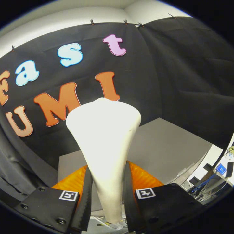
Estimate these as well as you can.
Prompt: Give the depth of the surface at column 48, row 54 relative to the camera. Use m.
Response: 0.573 m or so.

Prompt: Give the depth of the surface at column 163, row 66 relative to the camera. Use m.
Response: 0.876 m or so.

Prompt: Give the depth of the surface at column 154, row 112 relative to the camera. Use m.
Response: 1.181 m or so.

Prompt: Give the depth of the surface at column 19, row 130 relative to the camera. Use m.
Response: 0.650 m or so.

